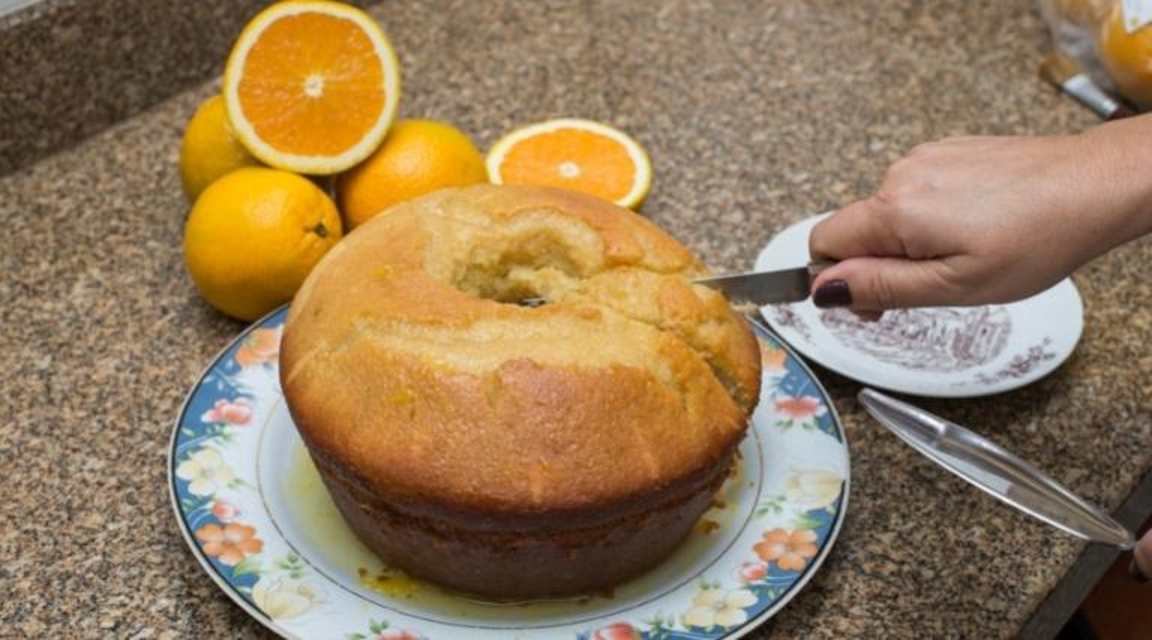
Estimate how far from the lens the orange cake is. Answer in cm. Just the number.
77.8

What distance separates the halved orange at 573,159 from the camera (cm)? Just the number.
107.8

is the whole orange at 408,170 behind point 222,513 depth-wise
yes

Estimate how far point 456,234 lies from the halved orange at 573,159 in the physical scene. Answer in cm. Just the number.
24.3

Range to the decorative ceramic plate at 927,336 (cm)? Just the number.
100.0

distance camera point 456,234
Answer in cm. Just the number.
84.6

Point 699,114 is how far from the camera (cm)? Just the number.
120.3

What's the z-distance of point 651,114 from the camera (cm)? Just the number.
119.9

